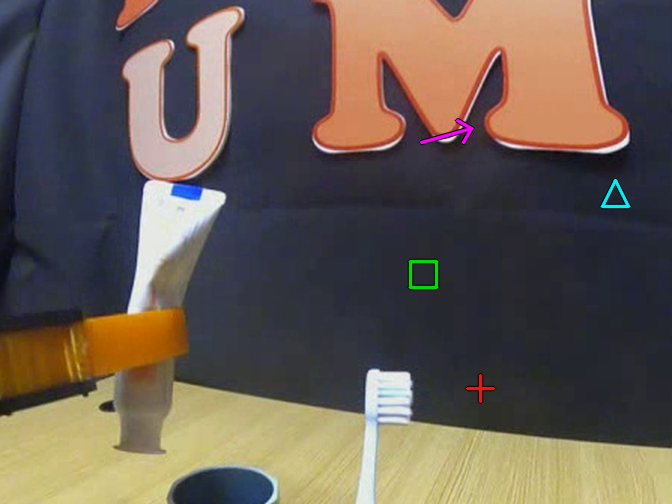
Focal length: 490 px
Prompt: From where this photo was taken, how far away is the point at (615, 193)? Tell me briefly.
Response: Depth: 16.8 in.

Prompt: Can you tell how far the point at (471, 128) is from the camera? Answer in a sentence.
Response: I'd say 19.6 in.

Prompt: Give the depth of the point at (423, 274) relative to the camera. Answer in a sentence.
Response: The depth is 21.6 in.

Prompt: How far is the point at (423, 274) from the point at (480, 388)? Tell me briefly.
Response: About 6.6 in apart.

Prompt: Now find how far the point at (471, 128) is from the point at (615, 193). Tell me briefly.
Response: Roughly 6.7 in in a straight line.

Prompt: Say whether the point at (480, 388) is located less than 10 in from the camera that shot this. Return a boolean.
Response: False

